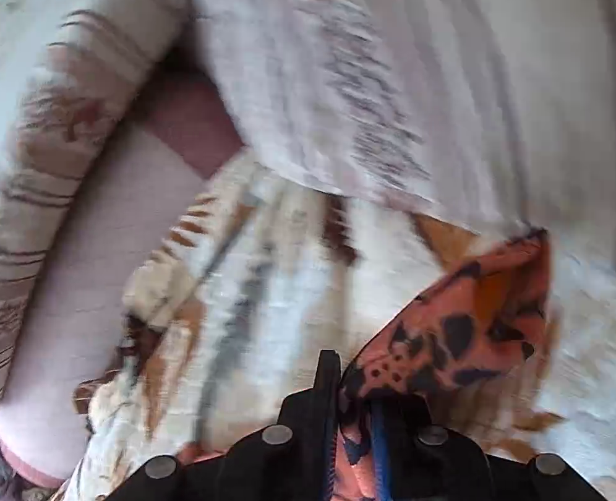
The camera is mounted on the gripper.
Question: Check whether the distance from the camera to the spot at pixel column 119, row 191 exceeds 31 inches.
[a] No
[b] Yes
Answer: [a]

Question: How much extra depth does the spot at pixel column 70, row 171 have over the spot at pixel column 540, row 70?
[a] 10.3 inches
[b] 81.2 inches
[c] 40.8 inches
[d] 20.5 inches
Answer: [a]

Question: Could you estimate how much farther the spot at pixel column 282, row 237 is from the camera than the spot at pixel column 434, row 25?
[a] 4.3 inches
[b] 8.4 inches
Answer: [b]

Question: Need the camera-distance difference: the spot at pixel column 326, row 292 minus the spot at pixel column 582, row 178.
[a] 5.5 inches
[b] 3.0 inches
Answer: [a]

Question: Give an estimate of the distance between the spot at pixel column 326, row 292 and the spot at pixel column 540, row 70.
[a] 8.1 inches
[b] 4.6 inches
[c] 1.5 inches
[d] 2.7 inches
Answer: [a]

